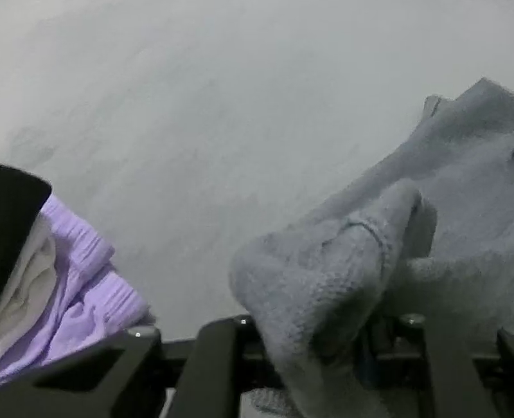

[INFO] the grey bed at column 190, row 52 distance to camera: 502 mm.
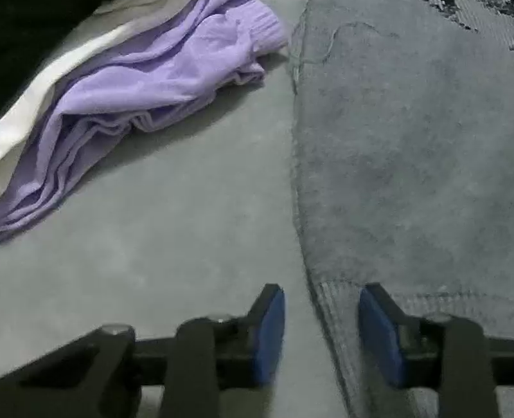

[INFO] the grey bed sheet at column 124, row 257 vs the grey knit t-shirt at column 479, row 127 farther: The grey knit t-shirt.
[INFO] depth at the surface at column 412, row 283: 169 mm.
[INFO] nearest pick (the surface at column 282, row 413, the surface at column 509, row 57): The surface at column 282, row 413.
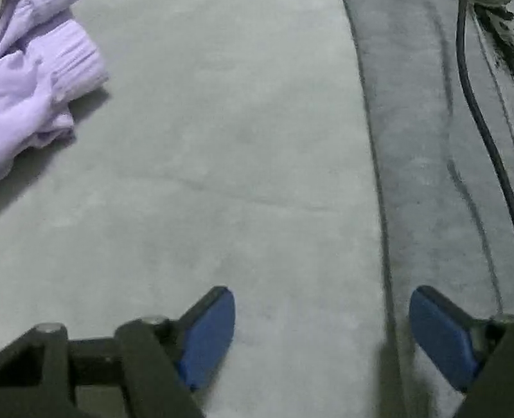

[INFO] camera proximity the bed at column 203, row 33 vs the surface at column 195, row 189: The surface at column 195, row 189.
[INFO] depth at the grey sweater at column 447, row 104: 240 mm.
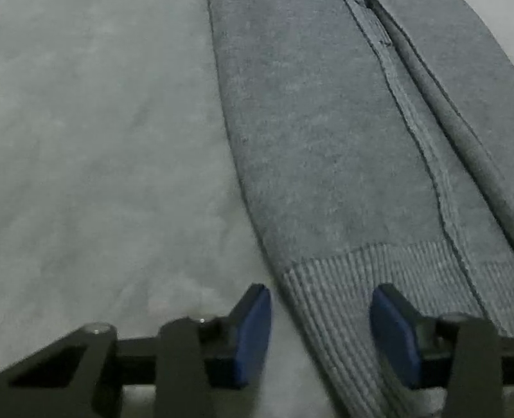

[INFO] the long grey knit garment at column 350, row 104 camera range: 239 mm.
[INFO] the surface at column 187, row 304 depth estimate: 158 mm.
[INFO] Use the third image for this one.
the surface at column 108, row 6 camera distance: 206 mm.
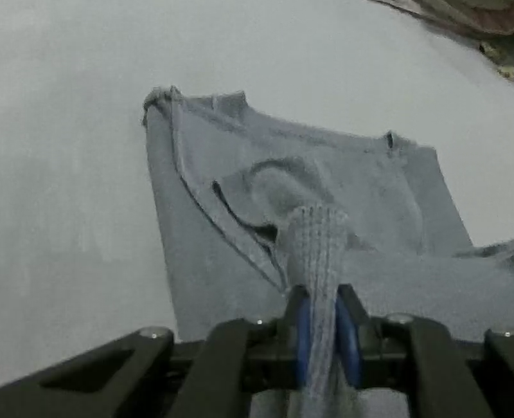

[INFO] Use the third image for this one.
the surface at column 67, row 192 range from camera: 161 mm.
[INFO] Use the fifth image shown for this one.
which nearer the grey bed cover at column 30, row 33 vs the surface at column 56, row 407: The surface at column 56, row 407.
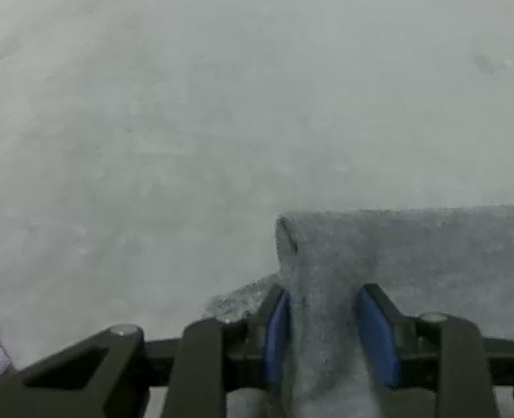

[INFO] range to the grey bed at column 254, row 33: 330 mm.
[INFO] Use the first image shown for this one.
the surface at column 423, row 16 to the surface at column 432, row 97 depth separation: 163 mm.
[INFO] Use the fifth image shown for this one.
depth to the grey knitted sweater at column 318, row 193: 338 mm.
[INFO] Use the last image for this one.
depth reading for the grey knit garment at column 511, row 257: 182 mm.
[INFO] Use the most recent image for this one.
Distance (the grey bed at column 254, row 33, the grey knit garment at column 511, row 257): 237 mm.
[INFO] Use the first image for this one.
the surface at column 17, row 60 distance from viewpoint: 542 mm.
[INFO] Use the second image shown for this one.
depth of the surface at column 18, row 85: 143 mm.
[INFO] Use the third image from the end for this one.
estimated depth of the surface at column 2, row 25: 210 mm.
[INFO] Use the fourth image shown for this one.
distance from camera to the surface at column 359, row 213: 194 mm.
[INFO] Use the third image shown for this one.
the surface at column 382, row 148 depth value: 213 mm.
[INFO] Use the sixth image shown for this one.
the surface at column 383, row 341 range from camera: 108 mm.
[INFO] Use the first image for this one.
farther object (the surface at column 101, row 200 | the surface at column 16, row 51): The surface at column 16, row 51.
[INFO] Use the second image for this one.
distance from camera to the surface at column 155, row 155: 187 mm.
